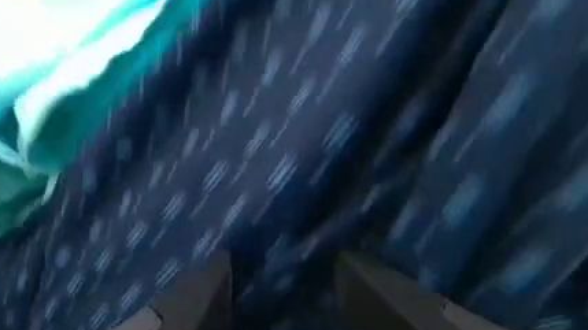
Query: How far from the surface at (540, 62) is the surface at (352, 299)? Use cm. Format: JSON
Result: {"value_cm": 5.8}
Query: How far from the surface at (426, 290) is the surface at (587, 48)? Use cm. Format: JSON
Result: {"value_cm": 5.3}
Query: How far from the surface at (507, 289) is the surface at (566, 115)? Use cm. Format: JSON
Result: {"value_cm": 3.6}
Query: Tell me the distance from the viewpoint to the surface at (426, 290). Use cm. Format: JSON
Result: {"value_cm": 8.1}
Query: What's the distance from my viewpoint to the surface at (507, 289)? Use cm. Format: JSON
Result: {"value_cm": 9.3}
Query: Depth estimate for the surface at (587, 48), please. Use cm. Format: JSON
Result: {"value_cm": 8.8}
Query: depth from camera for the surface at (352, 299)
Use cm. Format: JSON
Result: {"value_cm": 9.2}
